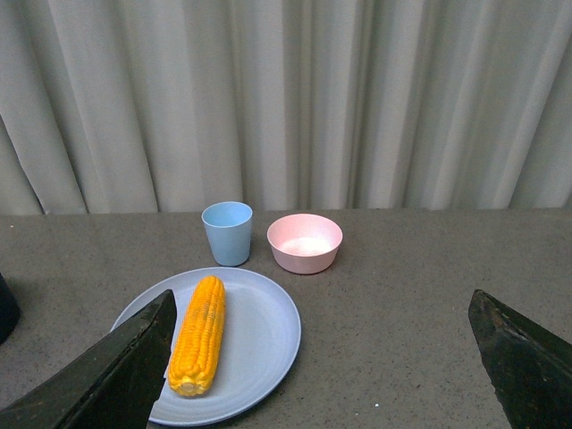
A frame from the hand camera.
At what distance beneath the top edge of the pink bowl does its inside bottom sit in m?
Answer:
0.042
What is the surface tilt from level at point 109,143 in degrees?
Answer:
82
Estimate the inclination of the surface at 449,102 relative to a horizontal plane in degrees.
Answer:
90
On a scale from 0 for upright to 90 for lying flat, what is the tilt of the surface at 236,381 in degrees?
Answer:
88
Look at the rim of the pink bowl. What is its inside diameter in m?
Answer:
0.114
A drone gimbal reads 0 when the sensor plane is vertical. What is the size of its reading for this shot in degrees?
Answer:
29
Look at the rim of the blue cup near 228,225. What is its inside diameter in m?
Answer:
0.072
